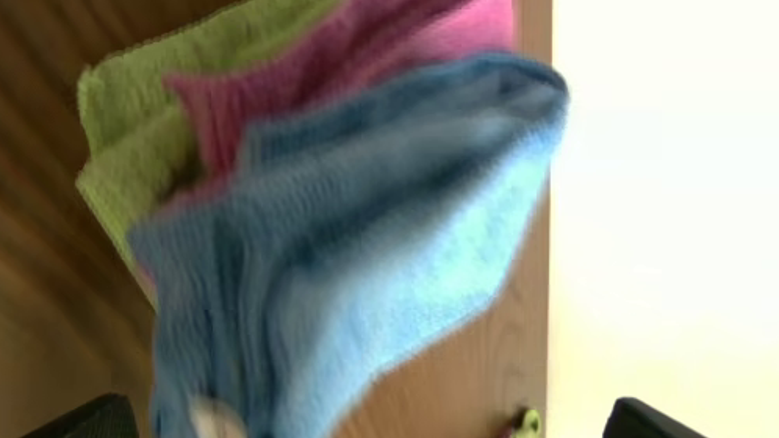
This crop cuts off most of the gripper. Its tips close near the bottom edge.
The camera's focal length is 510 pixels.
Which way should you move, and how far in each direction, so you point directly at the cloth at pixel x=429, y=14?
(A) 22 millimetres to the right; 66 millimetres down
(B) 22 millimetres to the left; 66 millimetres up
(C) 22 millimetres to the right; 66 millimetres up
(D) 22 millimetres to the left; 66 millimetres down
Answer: (C) 22 millimetres to the right; 66 millimetres up
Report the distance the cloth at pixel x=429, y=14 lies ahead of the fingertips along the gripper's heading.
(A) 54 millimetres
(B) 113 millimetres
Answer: (B) 113 millimetres
